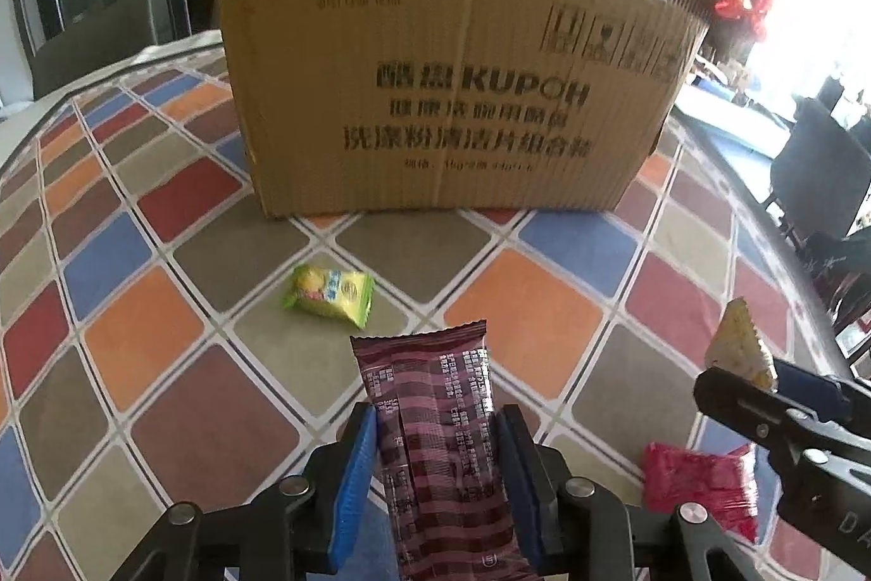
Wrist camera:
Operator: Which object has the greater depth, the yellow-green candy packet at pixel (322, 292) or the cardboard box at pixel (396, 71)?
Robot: yellow-green candy packet
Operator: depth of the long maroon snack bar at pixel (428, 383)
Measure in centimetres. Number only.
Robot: 12.5
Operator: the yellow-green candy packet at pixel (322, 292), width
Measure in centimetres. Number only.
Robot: 2.2
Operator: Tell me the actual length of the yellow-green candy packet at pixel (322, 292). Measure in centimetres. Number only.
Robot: 3.9
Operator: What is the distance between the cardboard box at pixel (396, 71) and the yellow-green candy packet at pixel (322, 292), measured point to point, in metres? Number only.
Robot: 0.104
